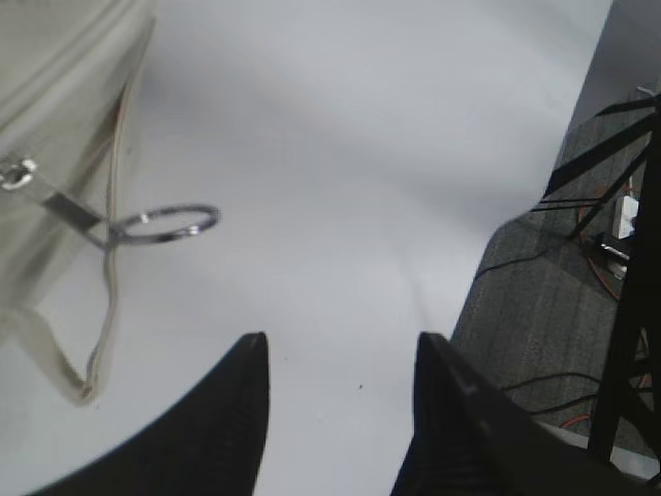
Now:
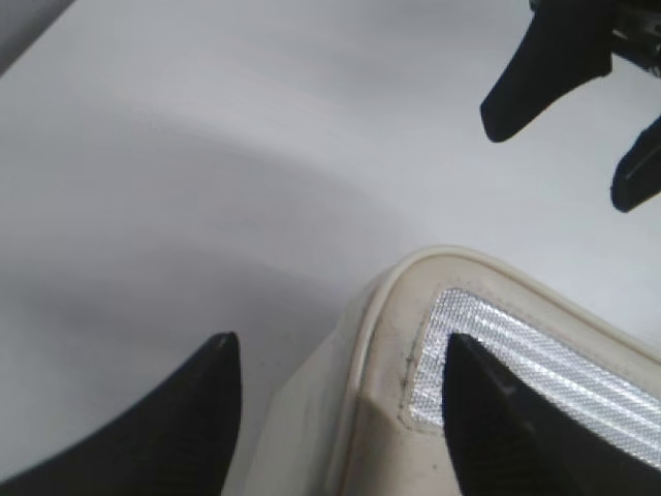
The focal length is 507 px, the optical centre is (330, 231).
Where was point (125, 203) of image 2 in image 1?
out of view
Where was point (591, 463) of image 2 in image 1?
on the gripper
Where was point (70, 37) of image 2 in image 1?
out of view
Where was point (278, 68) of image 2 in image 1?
out of view
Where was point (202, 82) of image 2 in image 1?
out of view
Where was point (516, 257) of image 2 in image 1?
out of view
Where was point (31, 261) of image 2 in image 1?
out of view
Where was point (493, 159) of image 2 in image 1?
out of view
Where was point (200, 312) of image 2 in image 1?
out of view
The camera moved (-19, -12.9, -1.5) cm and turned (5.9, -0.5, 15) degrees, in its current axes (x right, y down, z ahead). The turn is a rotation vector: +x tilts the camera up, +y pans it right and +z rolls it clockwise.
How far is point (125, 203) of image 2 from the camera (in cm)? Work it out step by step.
Match in image 1: out of view, so can't triangulate
Depth ~ 30.2 cm
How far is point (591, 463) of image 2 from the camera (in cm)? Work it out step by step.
Match in image 1: it moves with the camera, so can't triangulate
Depth ~ 6.9 cm
